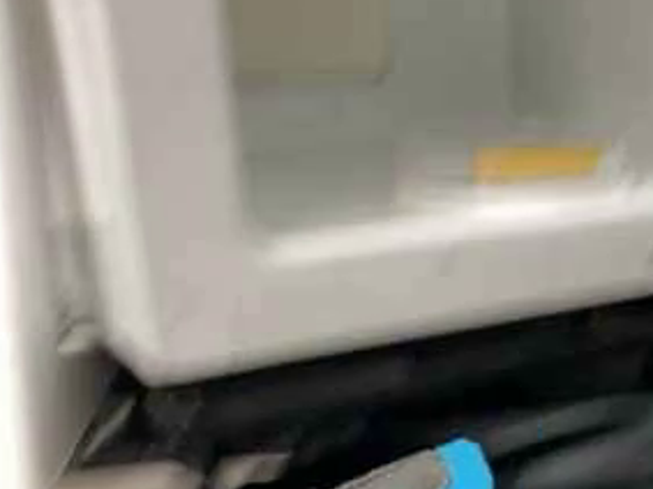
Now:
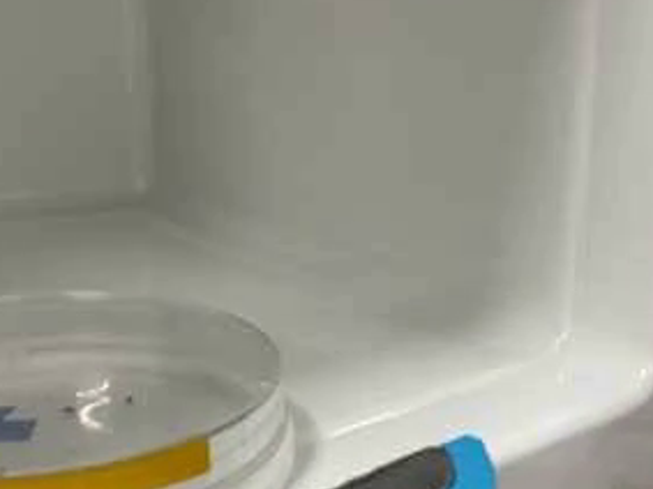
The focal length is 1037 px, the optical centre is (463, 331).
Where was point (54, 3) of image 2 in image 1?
[463, 9]
